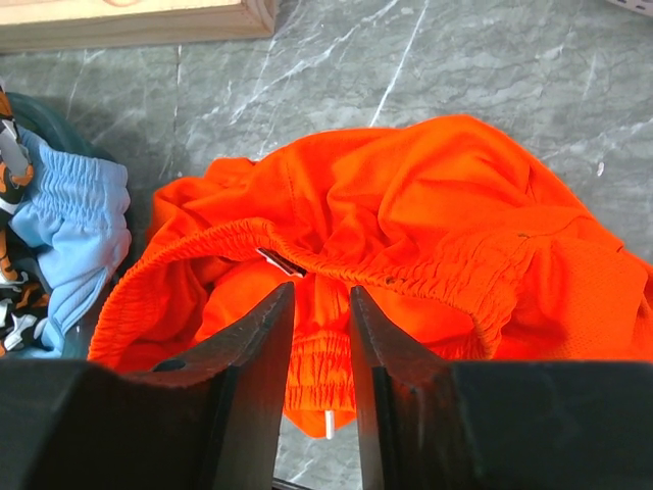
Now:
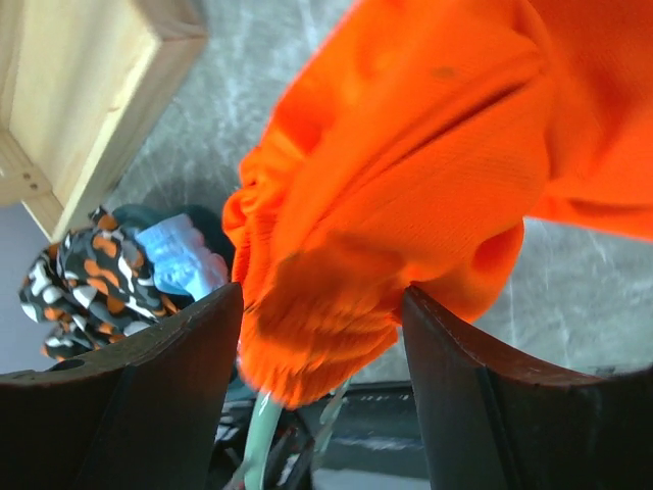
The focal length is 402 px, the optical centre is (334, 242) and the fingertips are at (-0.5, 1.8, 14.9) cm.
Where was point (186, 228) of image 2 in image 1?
[120, 184]
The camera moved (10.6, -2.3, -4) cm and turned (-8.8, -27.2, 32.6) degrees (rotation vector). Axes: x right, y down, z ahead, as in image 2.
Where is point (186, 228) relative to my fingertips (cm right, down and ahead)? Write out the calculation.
Same point in image 1: (120, 184)
Lens distortion: small
Without the rotation = (120, 184) rotated by (8.8, 27.2, -32.6) degrees = (304, 195)
Disparity in x = 304 - 186 = 118 px
Pixels from centre = 304 - 334 = -30 px
Depth = (focal length · move right - pixels from centre · move ahead) / disparity = (402 · 10.6 - (-30) · (-4)) / 118 = (4261.2 - 120) / 118 = 4141.2 / 118 = 35.1 cm
Right of the camera = (x - centre x) · depth / focal length = (186 - 334) · 35.1 / 402 = -12.9 cm
Down from the camera = (y - centre y) · depth / focal length = (228 - 242) · 35.1 / 402 = -1.2 cm
From the fingertips = (right, down, depth) - fingertips = (-12.9, -1.2, 35.1) - (-0.5, 1.8, 14.9) = (-12.4, -3.0, 20.2) cm
Would the fingertips close on that exact spot? no
